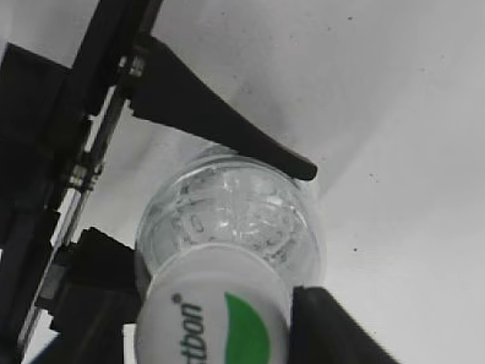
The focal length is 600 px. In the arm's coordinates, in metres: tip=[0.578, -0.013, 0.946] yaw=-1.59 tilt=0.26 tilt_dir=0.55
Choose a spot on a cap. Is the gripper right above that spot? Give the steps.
Cap: pixel (213, 349)
Going straight down, the gripper lands at: (207, 335)
Error right in the image ≈ 0.003 m
Error up in the image ≈ 0.001 m
Image right, in the arm's axes = (cos(yaw), sin(yaw)) = (cos(-1.59), sin(-1.59)) = (-0.019, -1.000)
Image up, in the arm's axes = (-sin(yaw), cos(yaw)) = (1.000, -0.019)
Move = error right × image right + error up × image up = 0.003 × (-0.019, -1.000) + 0.001 × (1.000, -0.019) = (0.001, -0.003) m
Target = tip + move = (0.578, -0.013) + (0.001, -0.003) = (0.579, -0.016) m
Length of the move = √(0.001² + (-0.003)²) = 0.003 m
Lined up (within 0.02 m)? 0.003 < 0.02, so yes
